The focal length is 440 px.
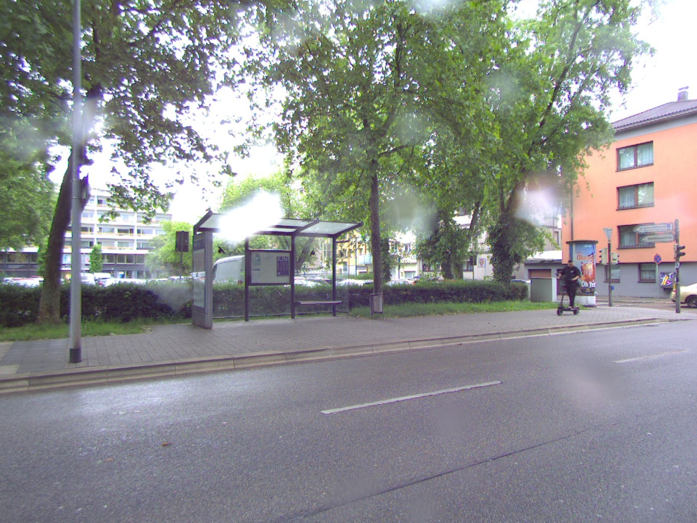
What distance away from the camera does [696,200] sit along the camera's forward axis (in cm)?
2946

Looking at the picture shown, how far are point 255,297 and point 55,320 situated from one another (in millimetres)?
6172

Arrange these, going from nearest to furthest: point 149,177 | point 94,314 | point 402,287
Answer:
point 94,314
point 149,177
point 402,287

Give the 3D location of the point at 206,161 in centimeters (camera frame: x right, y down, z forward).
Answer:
(-448, -302, 1364)

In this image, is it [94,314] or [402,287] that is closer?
[94,314]

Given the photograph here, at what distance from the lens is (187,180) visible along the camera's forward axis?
13.7 m

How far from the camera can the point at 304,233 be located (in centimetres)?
1383

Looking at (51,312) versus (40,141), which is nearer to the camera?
(51,312)

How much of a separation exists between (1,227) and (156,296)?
5595 centimetres

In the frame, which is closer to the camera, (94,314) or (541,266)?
(94,314)

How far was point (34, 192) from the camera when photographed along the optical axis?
47059mm

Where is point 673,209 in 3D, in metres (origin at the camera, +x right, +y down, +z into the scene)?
(21.87, -3.32, 30.46)

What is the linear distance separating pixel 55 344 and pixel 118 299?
14.9 ft

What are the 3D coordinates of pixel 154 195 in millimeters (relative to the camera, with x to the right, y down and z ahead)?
(-7048, -2305, 15613)

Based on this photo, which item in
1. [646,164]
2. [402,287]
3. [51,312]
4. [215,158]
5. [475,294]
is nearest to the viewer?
[51,312]

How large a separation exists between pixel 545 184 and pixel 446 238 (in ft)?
26.8

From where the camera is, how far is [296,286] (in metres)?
15.7

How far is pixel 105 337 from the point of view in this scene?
8.87m

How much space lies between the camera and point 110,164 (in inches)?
584

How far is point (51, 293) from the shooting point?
416 inches

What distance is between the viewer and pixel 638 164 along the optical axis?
32.2 m

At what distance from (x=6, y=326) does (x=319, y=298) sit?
315 inches

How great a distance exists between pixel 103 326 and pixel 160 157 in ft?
19.9
